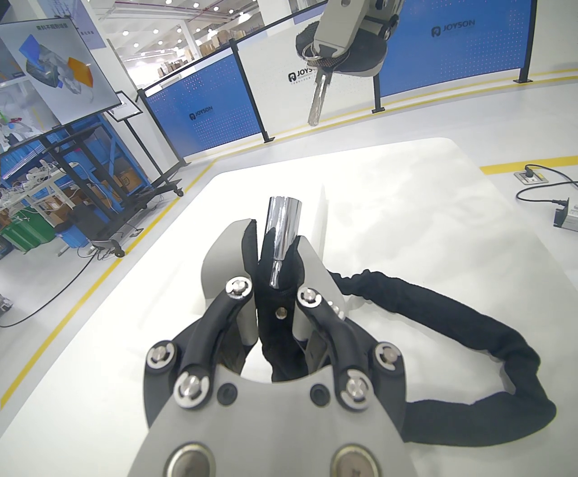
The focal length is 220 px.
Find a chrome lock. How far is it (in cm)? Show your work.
Location: (284, 226)
Opposite edges: (275, 288), (286, 197)
Size in the image = √((286 - 275)² + (288 - 197)²) = 92 px
Physical size ≈ 4.9 cm
Distance from the camera = focal length · physical size / size in the image = 220 · 4.9 / 92 = 11.7 cm
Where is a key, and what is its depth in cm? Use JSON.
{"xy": [318, 96], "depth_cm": 15.0}
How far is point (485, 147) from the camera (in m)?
1.316
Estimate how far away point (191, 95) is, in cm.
289.0
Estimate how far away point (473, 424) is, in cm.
12.8
